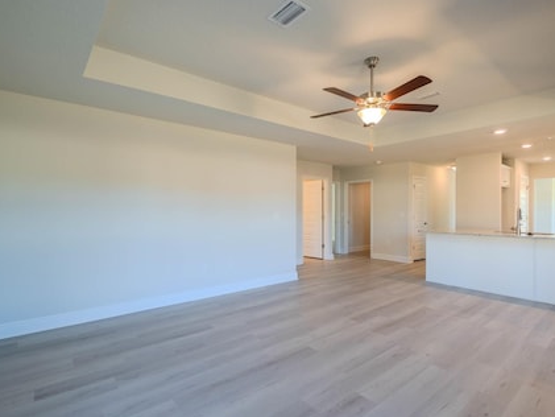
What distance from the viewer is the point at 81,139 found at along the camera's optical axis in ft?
12.9

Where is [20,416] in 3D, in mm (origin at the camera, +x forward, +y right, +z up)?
(2054, -1715, -1397)

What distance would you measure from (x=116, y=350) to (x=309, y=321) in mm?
2066

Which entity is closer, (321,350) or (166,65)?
(321,350)

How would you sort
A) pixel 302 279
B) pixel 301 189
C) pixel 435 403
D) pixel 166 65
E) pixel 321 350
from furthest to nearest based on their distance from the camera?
pixel 301 189 > pixel 302 279 > pixel 166 65 > pixel 321 350 > pixel 435 403

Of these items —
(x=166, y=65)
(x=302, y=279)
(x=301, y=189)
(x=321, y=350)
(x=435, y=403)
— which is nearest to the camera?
(x=435, y=403)

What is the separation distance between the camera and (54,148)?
3.75 m

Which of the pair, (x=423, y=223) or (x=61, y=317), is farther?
(x=423, y=223)

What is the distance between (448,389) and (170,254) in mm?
3749

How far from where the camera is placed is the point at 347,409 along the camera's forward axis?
1.99 metres

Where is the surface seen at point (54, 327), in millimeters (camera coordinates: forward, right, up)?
(3596, -2559, -1391)

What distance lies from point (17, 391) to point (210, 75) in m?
3.48

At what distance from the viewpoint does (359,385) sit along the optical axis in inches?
89.1

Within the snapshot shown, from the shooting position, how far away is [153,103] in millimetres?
3819

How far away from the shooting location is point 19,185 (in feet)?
11.6

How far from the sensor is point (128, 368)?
2.64m

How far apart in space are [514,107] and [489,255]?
7.34 ft

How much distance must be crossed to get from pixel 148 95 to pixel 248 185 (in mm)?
2265

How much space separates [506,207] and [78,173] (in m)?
8.31

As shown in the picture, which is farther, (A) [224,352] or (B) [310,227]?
(B) [310,227]

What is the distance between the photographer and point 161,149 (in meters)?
4.51

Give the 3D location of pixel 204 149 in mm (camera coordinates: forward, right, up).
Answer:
(4945, -1110, 888)

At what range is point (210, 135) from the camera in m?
5.00
